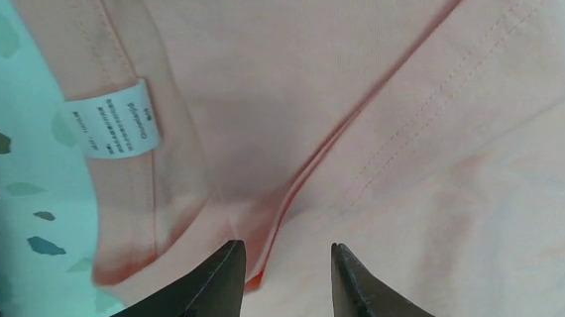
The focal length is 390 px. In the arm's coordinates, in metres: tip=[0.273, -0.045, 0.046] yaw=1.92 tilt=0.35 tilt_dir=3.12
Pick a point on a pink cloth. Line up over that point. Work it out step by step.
Pink cloth: at (404, 103)
Spot straight below the gripper: (279, 199)
Error right in the picture ≈ 0.054 m
Error up in the picture ≈ 0.044 m
Picture right, in the arm's axes = (cos(yaw), sin(yaw)) = (cos(1.92), sin(1.92)) = (-0.342, 0.940)
Picture up, in the arm's axes = (-sin(yaw), cos(yaw)) = (-0.940, -0.342)
Move = error right × picture right + error up × picture up = 0.054 × (-0.342, 0.940) + 0.044 × (-0.940, -0.342) = (-0.060, 0.036) m
New position = tip + move = (0.273, -0.045) + (-0.060, 0.036) = (0.213, -0.009) m
Length of the move = √((-0.060)² + 0.036²) = 0.070 m
Lined up already (within 0.02 m)? 0.070 ≥ 0.02, so no
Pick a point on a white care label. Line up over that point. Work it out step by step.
White care label: at (114, 125)
Spot straight below the gripper: (279, 199)
Error right in the picture ≈ -0.062 m
Error up in the picture ≈ 0.042 m
Picture right, in the arm's axes = (cos(yaw), sin(yaw)) = (cos(1.92), sin(1.92)) = (-0.342, 0.940)
Picture up, in the arm's axes = (-sin(yaw), cos(yaw)) = (-0.940, -0.342)
Move = error right × picture right + error up × picture up = -0.062 × (-0.342, 0.940) + 0.042 × (-0.940, -0.342) = (-0.018, -0.073) m
New position = tip + move = (0.273, -0.045) + (-0.018, -0.073) = (0.255, -0.118) m
Length of the move = √((-0.018)² + (-0.073)²) = 0.075 m
Lined up already (within 0.02 m)? 0.075 ≥ 0.02, so no
